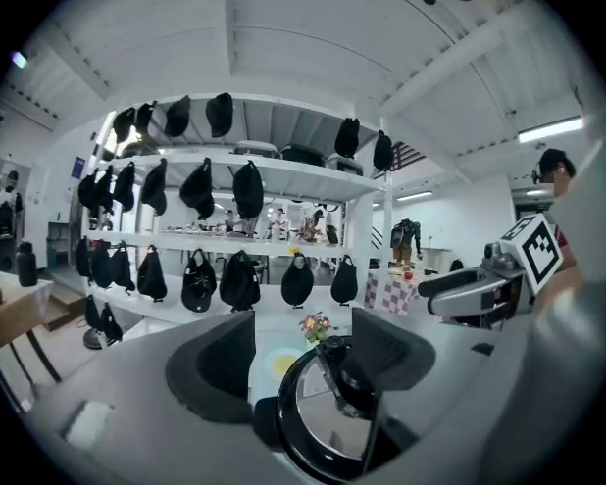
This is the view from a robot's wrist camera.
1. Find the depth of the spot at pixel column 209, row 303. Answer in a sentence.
The camera is separated from the spot at pixel column 209, row 303 by 57.5 centimetres.
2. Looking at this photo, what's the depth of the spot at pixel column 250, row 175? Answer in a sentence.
The range from the camera to the spot at pixel column 250, row 175 is 59.4 centimetres.
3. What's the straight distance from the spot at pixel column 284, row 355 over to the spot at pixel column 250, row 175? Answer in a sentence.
The Euclidean distance from the spot at pixel column 284, row 355 to the spot at pixel column 250, row 175 measures 72.6 centimetres.
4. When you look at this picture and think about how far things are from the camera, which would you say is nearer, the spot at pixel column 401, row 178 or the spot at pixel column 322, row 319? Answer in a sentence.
For the spot at pixel column 401, row 178 versus the spot at pixel column 322, row 319, closer to the camera is the spot at pixel column 322, row 319.
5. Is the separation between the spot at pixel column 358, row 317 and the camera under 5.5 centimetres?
no
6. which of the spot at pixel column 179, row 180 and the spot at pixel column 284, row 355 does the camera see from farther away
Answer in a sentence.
From the camera's viewpoint, the farther of the spot at pixel column 179, row 180 and the spot at pixel column 284, row 355 is the spot at pixel column 179, row 180.
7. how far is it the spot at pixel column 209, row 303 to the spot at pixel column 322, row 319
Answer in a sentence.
Between the spot at pixel column 209, row 303 and the spot at pixel column 322, row 319, the distance is 49.1 centimetres.
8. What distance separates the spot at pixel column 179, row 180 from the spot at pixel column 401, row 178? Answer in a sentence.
The spot at pixel column 401, row 178 lies at a distance from the spot at pixel column 179, row 180 of about 470.6 centimetres.
